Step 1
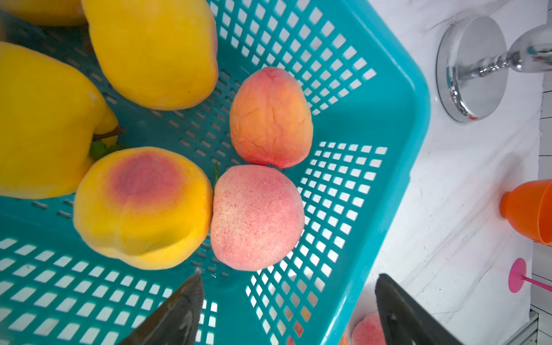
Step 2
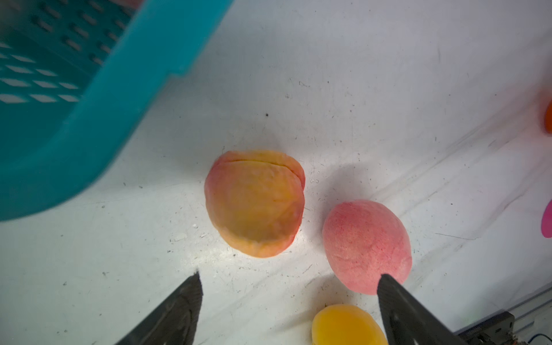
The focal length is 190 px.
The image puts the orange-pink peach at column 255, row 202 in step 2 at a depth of 111 mm.
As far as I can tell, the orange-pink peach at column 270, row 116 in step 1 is 131 mm from the camera.
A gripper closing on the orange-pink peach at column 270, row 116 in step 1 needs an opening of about 62 mm.
